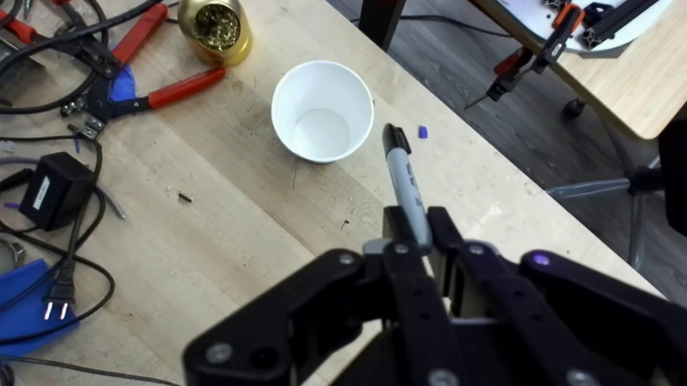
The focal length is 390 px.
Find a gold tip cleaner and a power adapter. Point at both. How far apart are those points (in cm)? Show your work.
Gold tip cleaner: at (217, 32), depth ≈ 39.5 cm
Power adapter: at (54, 190), depth ≈ 37.6 cm
Gap in the image plane ≈ 21.8 cm
Depth gap = 39.5 - 37.6 = 1.9 cm
Total distance = √(gap in the image plane² + depth gap²) = √(21.8² + 1.9²) = 21.9 cm
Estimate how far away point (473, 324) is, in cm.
9.6
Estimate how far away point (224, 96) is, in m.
0.441
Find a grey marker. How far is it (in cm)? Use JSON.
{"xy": [406, 179], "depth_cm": 17.7}
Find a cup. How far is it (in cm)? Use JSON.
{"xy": [322, 120], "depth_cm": 44.5}
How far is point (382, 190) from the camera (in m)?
0.443
